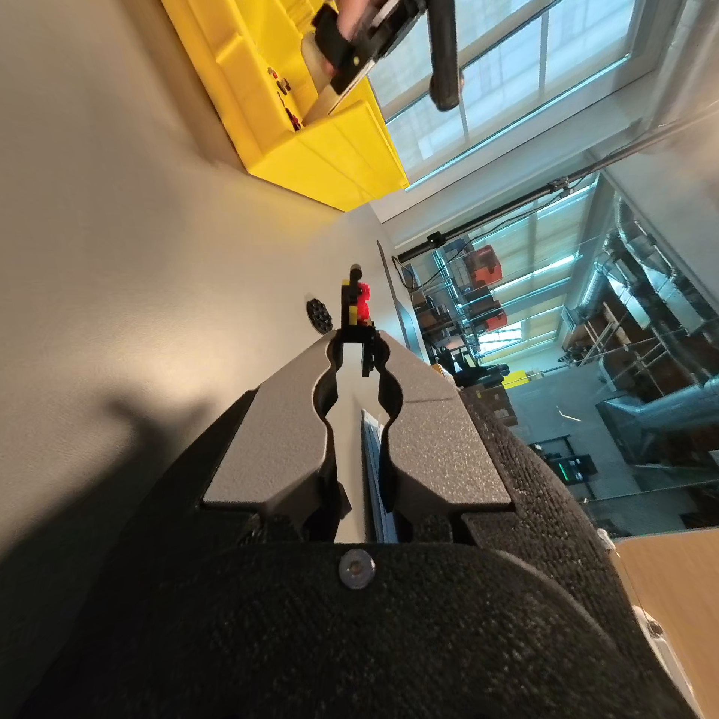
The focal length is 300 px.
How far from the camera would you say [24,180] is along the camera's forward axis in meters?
0.10

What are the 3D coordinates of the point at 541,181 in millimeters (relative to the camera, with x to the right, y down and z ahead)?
(1881, -1838, 3121)

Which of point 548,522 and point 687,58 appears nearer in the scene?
point 548,522

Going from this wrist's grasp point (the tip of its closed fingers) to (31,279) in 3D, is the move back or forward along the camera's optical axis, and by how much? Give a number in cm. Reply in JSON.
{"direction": "back", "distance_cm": 6.1}

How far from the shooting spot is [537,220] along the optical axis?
4110 mm

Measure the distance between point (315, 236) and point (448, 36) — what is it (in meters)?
0.22

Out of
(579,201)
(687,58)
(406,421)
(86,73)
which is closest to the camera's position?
(406,421)

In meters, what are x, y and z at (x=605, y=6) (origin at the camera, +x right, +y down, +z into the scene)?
(1.838, -2.635, 2.252)

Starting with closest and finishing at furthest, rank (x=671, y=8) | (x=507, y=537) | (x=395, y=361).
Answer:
1. (x=507, y=537)
2. (x=395, y=361)
3. (x=671, y=8)

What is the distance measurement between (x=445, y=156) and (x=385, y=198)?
0.69 m

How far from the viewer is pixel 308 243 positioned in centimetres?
29.6

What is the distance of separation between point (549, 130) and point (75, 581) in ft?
13.34

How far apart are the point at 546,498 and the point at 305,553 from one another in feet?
0.17

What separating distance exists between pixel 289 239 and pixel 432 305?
446.8cm

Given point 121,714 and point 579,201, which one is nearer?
point 121,714

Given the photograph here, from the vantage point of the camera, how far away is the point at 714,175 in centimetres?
231.4

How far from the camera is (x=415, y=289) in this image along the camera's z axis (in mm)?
3609

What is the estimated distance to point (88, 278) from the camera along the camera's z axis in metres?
0.11

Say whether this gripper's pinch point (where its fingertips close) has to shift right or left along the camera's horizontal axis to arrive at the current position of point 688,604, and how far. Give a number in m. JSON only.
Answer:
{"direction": "right", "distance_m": 0.351}

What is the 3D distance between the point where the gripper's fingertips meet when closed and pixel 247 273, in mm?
90

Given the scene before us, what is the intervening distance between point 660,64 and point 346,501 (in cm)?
436.5

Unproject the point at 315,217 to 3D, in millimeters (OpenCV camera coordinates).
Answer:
(-50, -161, 342)

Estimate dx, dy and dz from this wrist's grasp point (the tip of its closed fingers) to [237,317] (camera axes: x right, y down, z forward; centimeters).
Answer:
(-6.8, -1.0, 1.6)

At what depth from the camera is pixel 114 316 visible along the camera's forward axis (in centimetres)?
11.1

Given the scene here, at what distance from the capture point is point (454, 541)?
6.2 cm

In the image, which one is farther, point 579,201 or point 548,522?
point 579,201

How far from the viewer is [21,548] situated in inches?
2.85
